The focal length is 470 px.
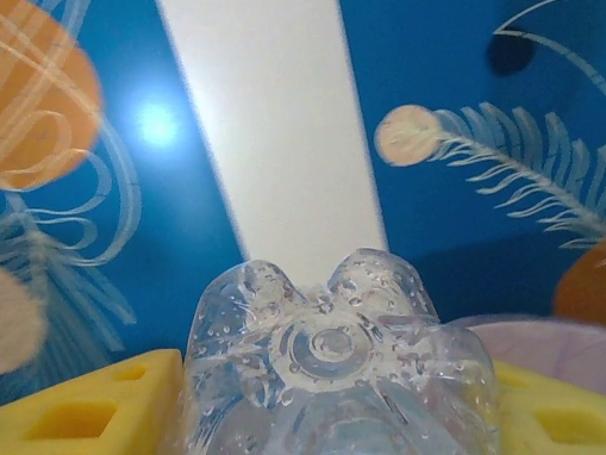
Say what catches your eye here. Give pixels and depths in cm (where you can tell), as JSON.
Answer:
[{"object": "clear bottle", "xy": [339, 401]}, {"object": "wall", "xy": [156, 123], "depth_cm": 36.8}]

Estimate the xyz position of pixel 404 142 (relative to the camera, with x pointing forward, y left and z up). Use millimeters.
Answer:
(366, -80, 67)

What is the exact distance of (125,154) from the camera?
0.381m

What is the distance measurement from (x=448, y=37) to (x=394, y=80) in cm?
4.8

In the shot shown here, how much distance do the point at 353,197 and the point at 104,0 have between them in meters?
0.235

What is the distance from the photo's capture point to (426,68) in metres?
0.339

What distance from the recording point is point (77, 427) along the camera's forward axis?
0.076 m

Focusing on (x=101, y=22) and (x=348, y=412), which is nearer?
(x=348, y=412)

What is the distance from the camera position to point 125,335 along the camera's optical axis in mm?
471

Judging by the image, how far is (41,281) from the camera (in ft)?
1.456

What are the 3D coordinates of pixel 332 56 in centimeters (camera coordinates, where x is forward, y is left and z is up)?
(33.9, -2.2, 12.5)

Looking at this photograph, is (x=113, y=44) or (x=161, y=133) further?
(x=161, y=133)

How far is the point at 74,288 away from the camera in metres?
0.446

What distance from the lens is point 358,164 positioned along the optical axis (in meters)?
0.377

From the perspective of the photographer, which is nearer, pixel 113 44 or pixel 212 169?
pixel 113 44

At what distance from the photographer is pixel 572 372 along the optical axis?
0.343 m

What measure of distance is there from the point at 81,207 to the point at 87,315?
0.118 metres

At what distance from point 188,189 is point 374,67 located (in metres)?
0.180
